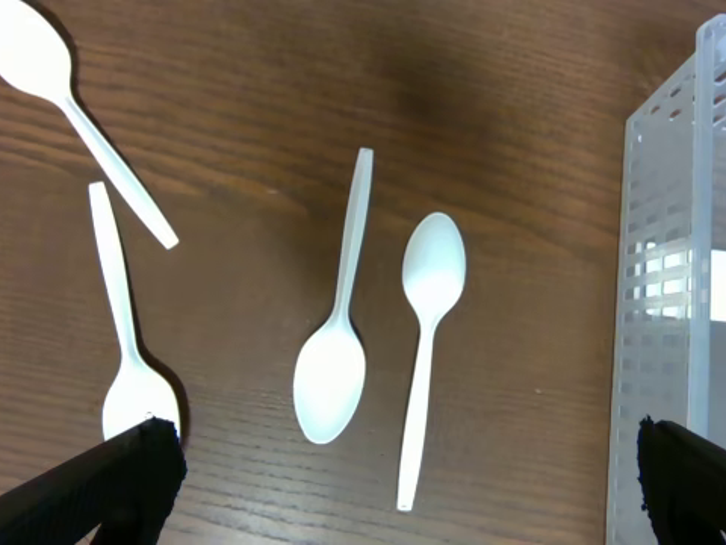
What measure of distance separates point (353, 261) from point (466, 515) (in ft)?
0.52

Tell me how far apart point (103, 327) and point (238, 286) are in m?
0.07

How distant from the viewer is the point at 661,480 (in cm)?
8.2

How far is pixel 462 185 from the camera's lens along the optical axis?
0.30 m

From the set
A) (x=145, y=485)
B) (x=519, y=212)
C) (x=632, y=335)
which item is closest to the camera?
(x=145, y=485)

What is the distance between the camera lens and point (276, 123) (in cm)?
29.9

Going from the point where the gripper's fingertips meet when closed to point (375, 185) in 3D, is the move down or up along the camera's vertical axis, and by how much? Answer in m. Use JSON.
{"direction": "up", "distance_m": 0.086}

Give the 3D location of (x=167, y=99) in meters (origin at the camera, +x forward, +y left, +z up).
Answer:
(0.299, 0.115, 0.102)

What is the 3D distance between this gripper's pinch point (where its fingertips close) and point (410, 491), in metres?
0.20

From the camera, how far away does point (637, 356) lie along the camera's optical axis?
259 millimetres

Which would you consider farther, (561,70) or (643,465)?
(561,70)

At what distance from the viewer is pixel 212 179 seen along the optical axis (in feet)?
0.96

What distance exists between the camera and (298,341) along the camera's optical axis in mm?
282

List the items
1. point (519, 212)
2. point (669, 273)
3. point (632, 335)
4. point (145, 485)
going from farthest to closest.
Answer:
point (519, 212) > point (632, 335) > point (669, 273) > point (145, 485)

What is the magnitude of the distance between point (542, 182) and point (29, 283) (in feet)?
0.99

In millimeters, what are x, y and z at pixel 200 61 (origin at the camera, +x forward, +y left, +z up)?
(303, 97, 127)

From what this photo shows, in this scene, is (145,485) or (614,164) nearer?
(145,485)

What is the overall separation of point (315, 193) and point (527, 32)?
0.18 m

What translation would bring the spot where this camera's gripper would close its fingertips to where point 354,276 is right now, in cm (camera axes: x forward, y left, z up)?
(19.3, 1.2, 3.2)

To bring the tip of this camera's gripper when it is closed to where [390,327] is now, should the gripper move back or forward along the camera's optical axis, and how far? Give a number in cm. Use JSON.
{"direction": "forward", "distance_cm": 19.0}

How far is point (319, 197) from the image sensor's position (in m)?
0.29

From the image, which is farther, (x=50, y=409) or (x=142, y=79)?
(x=142, y=79)

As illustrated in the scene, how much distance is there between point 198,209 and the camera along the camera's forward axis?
29.0 cm

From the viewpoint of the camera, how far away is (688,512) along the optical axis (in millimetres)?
75

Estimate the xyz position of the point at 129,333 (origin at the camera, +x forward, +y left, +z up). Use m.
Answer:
(0.276, 0.126, -0.033)

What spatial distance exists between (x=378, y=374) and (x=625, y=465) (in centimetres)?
14.9

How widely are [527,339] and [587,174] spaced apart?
0.11 meters
